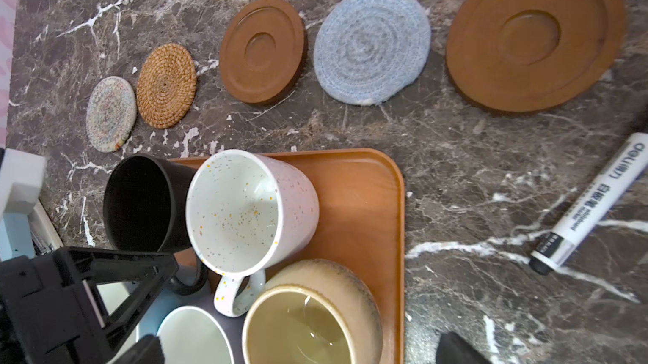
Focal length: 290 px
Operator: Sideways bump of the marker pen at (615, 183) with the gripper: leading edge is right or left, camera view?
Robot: Right.
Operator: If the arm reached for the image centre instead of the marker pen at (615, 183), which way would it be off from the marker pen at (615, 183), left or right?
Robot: Left.
